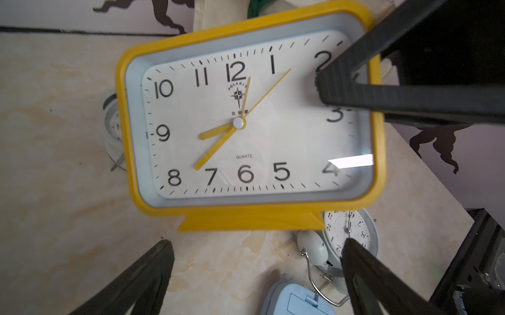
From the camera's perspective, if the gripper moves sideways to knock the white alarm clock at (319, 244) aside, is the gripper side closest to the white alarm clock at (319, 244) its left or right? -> right
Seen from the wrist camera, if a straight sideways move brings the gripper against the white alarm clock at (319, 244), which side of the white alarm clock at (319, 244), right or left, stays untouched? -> right
